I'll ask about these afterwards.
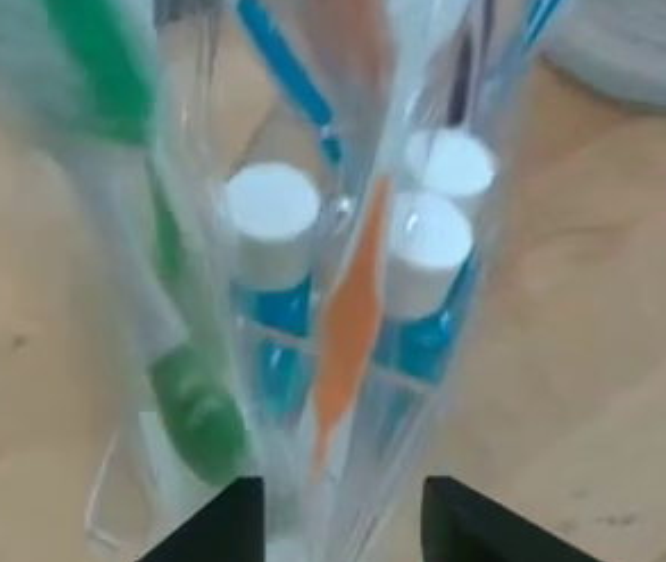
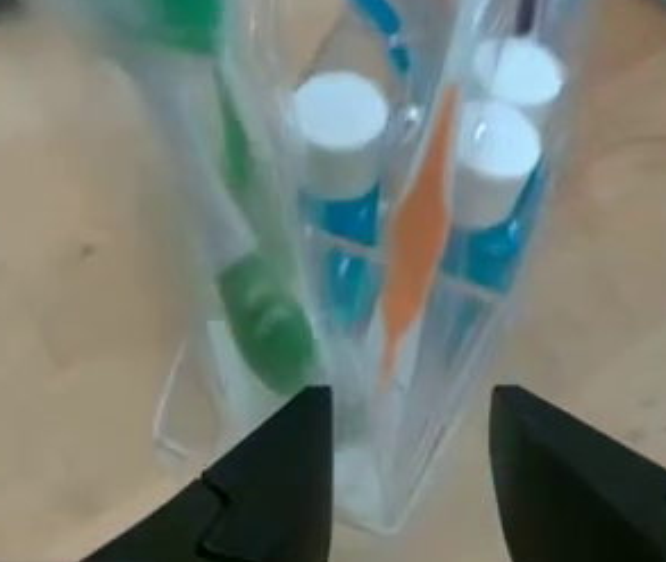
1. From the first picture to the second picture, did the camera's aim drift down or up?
down
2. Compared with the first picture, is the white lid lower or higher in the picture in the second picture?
higher
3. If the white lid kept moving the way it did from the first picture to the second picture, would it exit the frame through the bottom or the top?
the top
